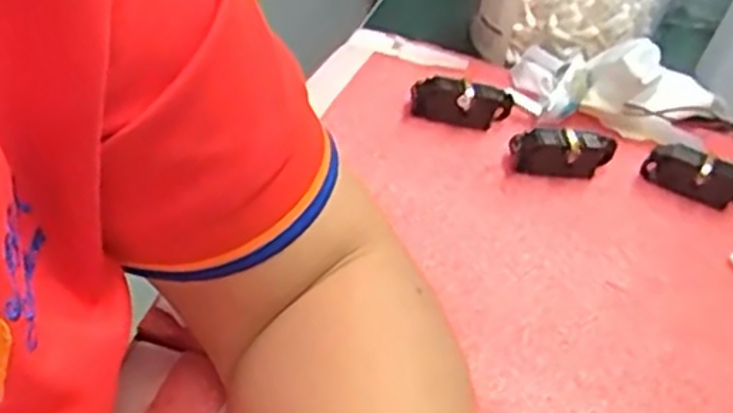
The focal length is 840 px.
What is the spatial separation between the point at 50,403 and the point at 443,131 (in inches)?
11.87

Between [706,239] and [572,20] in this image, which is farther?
[572,20]

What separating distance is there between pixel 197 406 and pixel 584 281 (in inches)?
7.35

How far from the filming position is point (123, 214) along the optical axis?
0.24 metres

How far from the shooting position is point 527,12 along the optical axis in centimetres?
51.4

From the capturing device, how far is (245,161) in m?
0.24

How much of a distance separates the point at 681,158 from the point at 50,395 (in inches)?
13.63

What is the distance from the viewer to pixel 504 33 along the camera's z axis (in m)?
0.52

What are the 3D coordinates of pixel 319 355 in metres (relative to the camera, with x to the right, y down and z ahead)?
(-0.014, 0.045, 0.251)

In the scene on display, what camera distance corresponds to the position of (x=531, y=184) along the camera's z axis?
1.421ft

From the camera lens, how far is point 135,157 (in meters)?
0.23

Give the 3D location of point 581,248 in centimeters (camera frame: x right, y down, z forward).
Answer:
(10.1, 2.0, 40.5)

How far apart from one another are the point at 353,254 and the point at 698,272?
20.4 cm

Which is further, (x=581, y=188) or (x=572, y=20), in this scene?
(x=572, y=20)

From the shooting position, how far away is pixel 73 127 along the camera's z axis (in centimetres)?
20.7

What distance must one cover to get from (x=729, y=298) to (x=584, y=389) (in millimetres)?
94

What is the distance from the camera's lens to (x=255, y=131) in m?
0.24

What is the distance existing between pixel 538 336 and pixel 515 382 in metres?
0.03

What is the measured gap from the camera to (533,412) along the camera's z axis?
1.098ft

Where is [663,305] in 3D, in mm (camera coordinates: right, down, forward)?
(132, 45, 384)
